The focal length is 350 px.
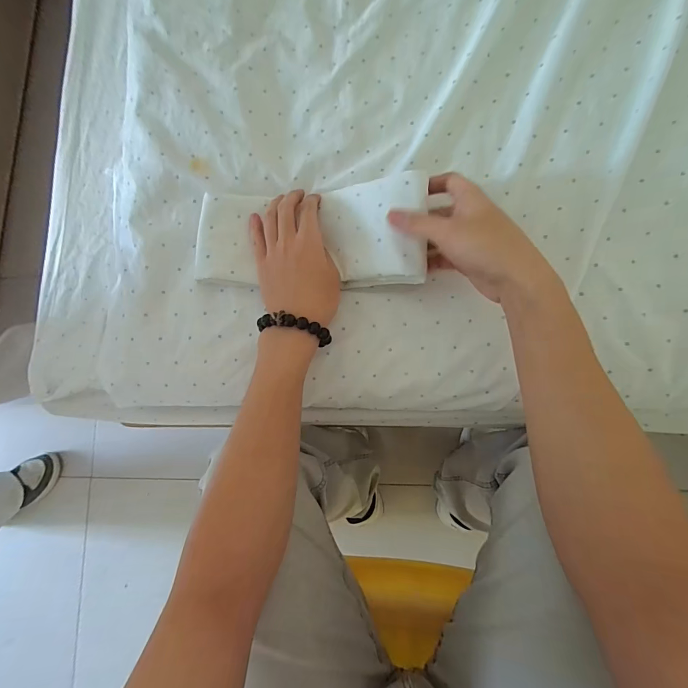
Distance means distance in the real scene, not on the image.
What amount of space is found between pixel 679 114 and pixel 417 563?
601mm

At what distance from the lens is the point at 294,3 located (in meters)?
0.436

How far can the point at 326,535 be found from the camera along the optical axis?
41.9 centimetres

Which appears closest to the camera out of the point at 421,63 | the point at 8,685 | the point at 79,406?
the point at 421,63

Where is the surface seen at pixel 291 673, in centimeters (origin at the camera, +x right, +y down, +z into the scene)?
(-5.3, 32.8, 35.4)

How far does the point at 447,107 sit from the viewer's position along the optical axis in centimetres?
40.2

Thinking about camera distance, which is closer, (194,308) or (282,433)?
(282,433)

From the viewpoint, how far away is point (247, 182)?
413 mm

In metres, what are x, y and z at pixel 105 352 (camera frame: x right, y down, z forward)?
(-0.295, 0.011, 0.439)

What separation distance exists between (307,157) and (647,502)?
45.0 cm

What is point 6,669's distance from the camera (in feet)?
4.002

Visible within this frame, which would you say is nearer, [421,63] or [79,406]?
[421,63]

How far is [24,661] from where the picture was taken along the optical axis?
1256 mm

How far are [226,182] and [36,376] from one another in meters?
0.421

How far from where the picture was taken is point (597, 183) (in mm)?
364

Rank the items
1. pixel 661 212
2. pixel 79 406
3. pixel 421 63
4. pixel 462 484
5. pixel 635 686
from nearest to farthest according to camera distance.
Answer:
pixel 635 686, pixel 661 212, pixel 421 63, pixel 79 406, pixel 462 484

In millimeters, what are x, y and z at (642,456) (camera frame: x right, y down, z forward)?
(214, 81, 255)

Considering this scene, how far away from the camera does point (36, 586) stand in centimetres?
128.7

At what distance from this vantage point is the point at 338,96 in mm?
414

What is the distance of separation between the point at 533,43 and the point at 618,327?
0.319 metres

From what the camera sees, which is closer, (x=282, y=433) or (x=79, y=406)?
(x=282, y=433)

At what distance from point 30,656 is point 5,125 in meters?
1.798

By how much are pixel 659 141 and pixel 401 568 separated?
0.587m
